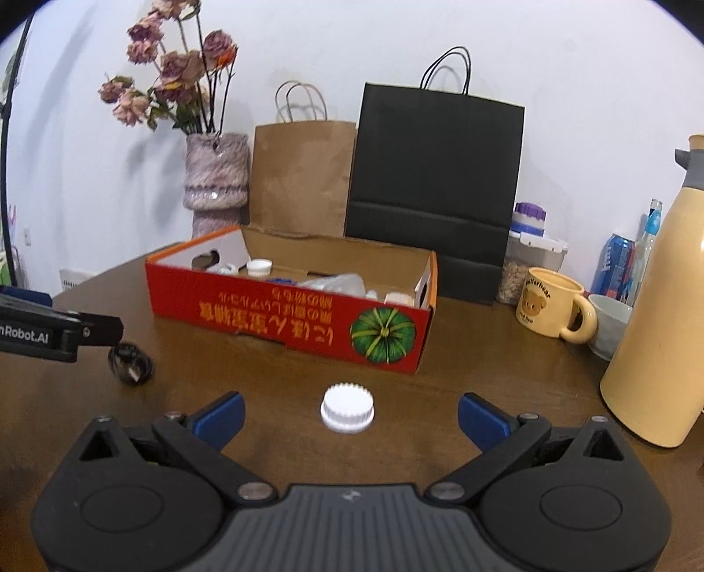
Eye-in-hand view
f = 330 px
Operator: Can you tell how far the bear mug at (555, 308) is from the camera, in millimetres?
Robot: 399 mm.
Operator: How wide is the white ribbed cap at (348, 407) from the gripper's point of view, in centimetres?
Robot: 4.1 cm.
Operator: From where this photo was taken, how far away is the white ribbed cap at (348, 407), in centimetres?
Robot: 23.7 cm.
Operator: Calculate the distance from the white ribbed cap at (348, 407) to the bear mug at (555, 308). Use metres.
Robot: 0.340 m.
